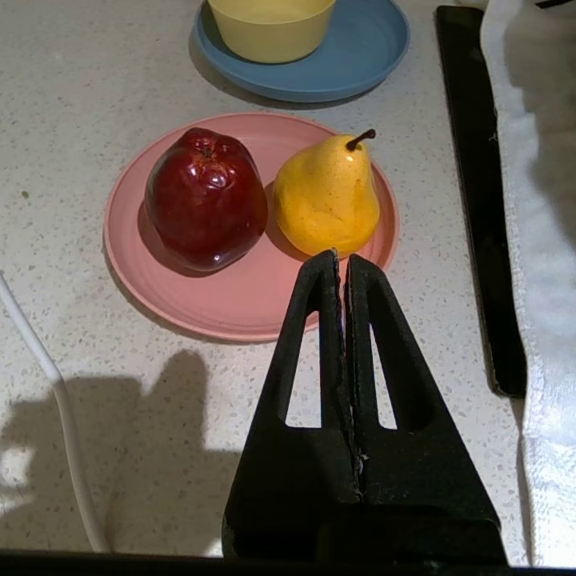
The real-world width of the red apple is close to 7 cm.
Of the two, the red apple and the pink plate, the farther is the pink plate.
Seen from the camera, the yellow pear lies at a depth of 31 cm.
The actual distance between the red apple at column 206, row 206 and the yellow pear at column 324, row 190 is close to 7 cm.
